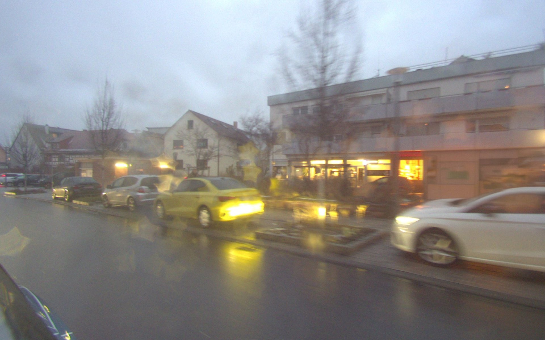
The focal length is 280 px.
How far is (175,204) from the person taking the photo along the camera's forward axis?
9030 mm

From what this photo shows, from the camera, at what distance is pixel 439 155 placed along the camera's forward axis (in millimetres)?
22000

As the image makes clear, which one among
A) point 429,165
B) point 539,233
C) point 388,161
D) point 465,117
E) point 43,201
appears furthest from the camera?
point 429,165

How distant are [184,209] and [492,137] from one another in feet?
71.8

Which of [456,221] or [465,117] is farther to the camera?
[465,117]

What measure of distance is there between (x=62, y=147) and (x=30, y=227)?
6165 centimetres

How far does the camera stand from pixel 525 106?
19.5 meters

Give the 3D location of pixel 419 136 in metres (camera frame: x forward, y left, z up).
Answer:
(24.01, -12.85, 2.71)

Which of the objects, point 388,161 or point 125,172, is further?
point 388,161

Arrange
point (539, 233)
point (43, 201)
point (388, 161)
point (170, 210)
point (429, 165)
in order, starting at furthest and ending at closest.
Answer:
1. point (429, 165)
2. point (388, 161)
3. point (43, 201)
4. point (170, 210)
5. point (539, 233)

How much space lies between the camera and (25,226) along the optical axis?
8.64 m

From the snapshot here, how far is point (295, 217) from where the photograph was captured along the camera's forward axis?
1046 cm

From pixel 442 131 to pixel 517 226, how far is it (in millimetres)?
22146

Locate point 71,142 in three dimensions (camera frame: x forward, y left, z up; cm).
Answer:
(5973, 4143, 551)

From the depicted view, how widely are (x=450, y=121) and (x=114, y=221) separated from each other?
957 inches

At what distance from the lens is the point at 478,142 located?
2046 centimetres

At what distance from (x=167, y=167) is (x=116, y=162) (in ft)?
15.6

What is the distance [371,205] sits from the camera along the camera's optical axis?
372 inches

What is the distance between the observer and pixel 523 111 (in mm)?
20193

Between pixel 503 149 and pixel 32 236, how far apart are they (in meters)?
25.9

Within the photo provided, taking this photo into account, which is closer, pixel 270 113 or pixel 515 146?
pixel 515 146

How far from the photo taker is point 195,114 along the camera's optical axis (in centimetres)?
3889

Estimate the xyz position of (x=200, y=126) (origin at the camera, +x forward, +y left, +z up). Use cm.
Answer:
(3731, 890, 542)
